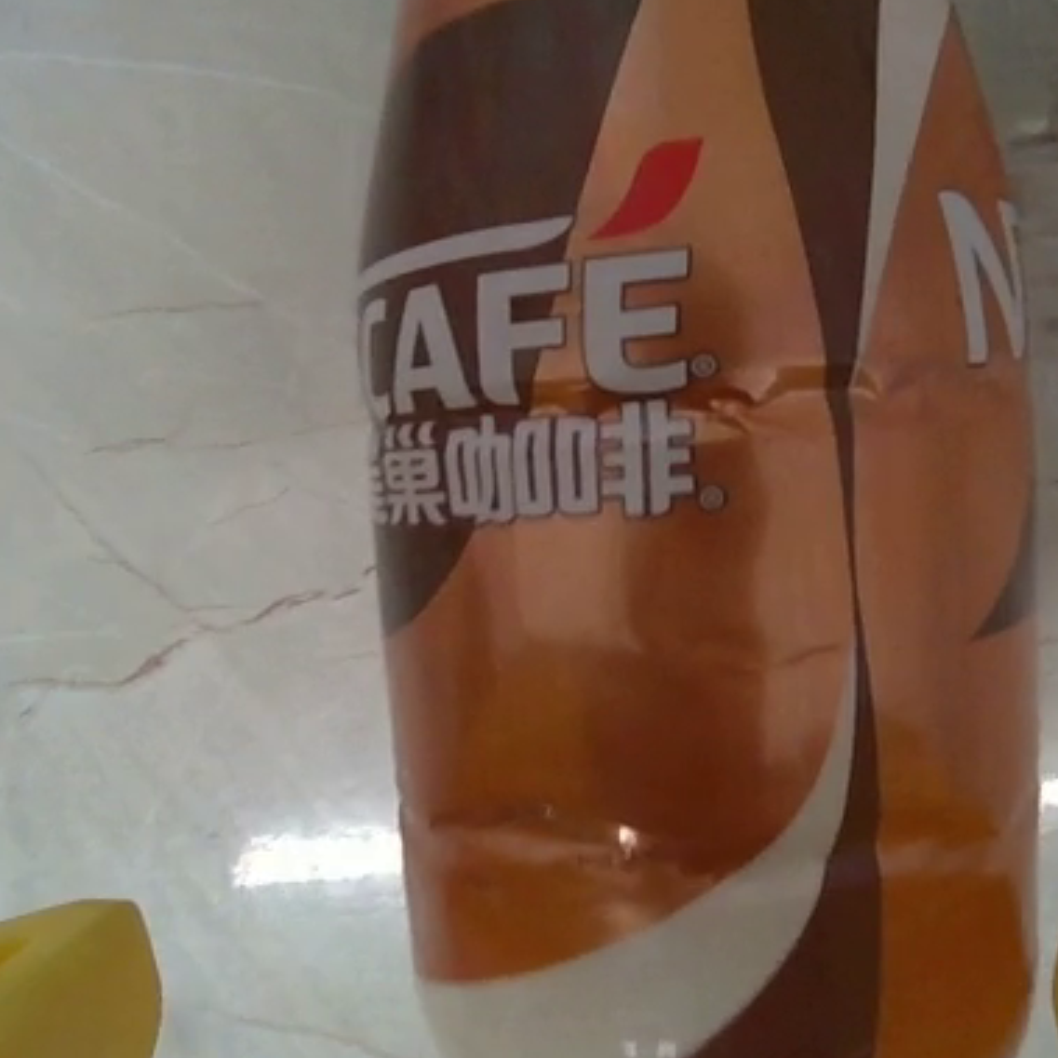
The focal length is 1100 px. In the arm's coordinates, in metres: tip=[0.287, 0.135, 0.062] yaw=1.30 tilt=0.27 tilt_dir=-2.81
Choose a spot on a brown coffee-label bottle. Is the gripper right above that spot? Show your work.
Brown coffee-label bottle: at (693, 300)
Spot straight below the gripper: (601, 953)
Gap right in the picture ~ 0.008 m
Gap up in the picture ~ 0.054 m
Picture right, in the arm's axes = (cos(yaw), sin(yaw)) = (cos(1.30), sin(1.30)) = (0.267, 0.964)
Picture up, in the arm's axes = (-sin(yaw), cos(yaw)) = (-0.964, 0.267)
Move = gap right * picture right + gap up * picture up = 0.008 * (0.267, 0.964) + 0.054 * (-0.964, 0.267) = (-0.050, 0.022) m
Target = tip + move = (0.287, 0.135) + (-0.050, 0.022) = (0.237, 0.157) m
Length of the move = sqrt((-0.050)**2 + 0.022**2) = 0.055 m
Lined up (within 0.02 m)? 0.055 >= 0.02, so no
